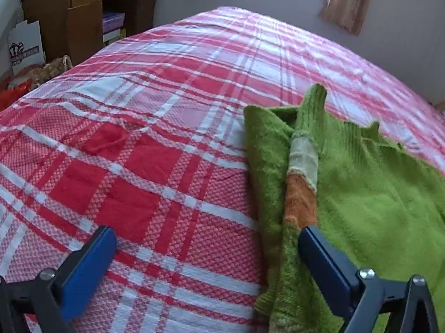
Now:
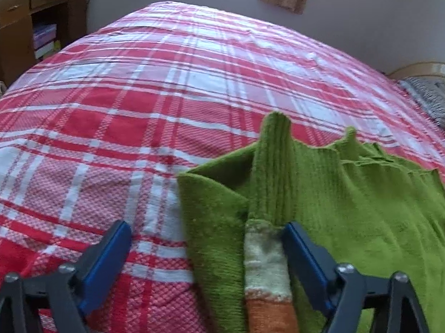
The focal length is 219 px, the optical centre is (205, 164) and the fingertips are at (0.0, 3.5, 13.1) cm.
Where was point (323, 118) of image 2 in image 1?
[355, 113]
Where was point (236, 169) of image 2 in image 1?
[286, 116]
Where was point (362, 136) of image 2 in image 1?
[388, 136]
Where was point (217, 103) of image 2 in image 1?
[273, 84]
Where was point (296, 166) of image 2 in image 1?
[325, 121]
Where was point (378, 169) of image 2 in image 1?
[394, 153]
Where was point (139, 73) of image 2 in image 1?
[215, 55]
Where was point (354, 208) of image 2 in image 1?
[368, 168]
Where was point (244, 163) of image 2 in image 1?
[292, 114]
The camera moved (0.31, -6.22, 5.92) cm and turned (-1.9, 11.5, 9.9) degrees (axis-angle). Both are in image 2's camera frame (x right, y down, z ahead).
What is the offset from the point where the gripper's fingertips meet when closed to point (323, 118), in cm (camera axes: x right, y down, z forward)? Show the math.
In image 1: (355, 113)
Lens distortion: too large to triangulate
Depth ≈ 25.3 cm
Right of the camera ≈ 15.5 cm
Down from the camera ≈ -6.2 cm
From the fingertips = (right, down, depth) − fingertips = (15.5, -6.2, 25.3) − (0.0, 3.5, 13.1) = (15.5, -9.7, 12.2) cm
Between the fingers? no
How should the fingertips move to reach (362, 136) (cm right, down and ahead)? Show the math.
In image 1: (388, 136)
Lens distortion: too large to triangulate
Depth ≈ 25.1 cm
Right of the camera ≈ 22.4 cm
Down from the camera ≈ -4.0 cm
From the fingertips = (right, down, depth) − fingertips = (22.4, -4.0, 25.1) − (0.0, 3.5, 13.1) = (22.4, -7.5, 12.0) cm
Between the fingers? no
